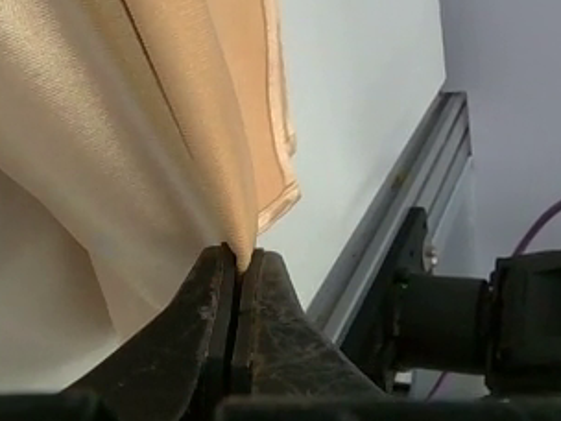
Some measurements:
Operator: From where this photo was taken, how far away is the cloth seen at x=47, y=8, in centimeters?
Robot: 13 centimeters
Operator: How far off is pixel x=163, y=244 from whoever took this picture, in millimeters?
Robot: 160 millimeters
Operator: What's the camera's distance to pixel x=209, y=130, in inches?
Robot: 6 inches
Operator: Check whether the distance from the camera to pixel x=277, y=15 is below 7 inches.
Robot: no
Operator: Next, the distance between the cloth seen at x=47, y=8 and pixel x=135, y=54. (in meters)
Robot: 0.02 meters
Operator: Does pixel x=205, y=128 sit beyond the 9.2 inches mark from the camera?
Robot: no
